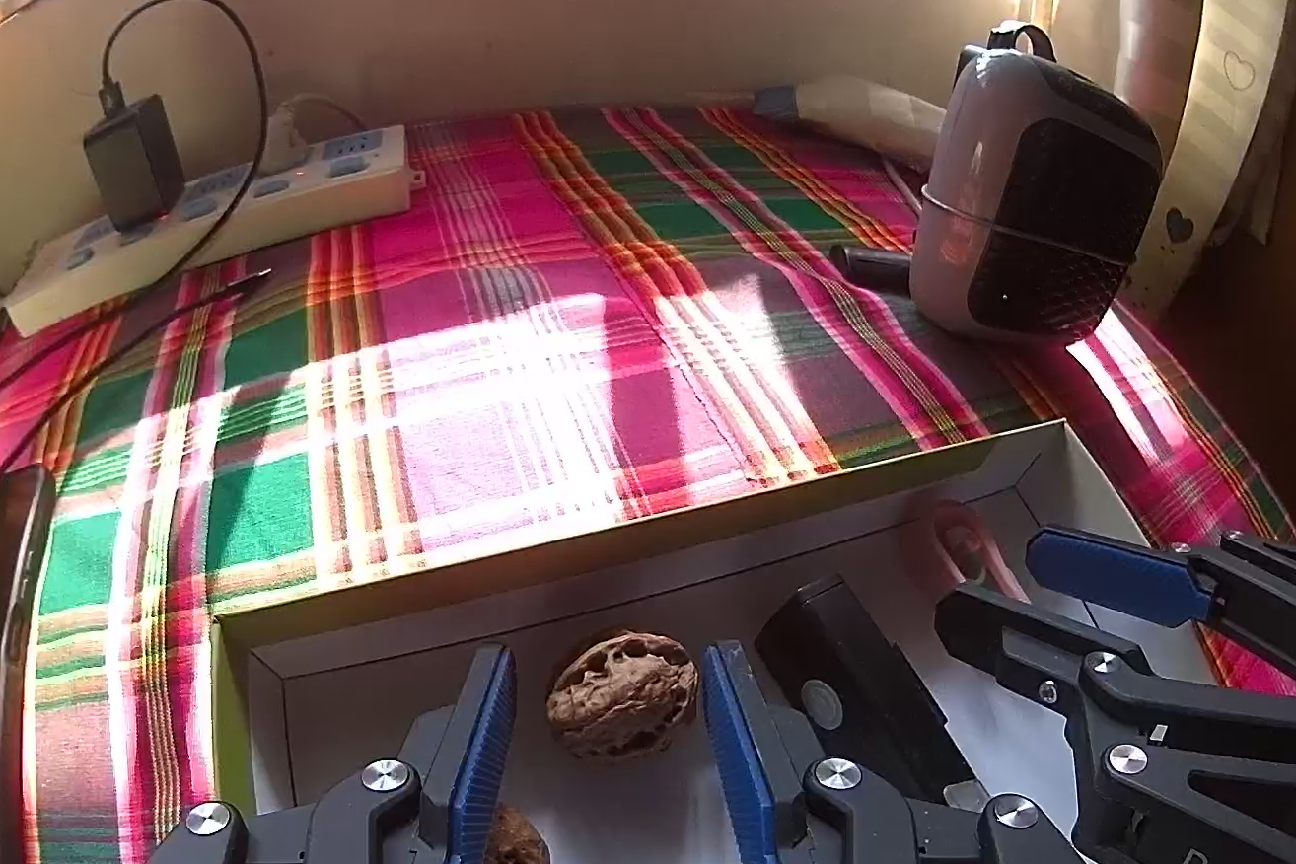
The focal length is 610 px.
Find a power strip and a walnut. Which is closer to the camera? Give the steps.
Power strip: at (348, 178), depth ≈ 24.7 cm
Walnut: at (621, 698), depth ≈ 11.3 cm
Comparison: 11.3 < 24.7
Answer: walnut
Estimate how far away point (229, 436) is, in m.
0.18
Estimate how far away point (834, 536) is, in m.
0.16
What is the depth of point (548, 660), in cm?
14.1
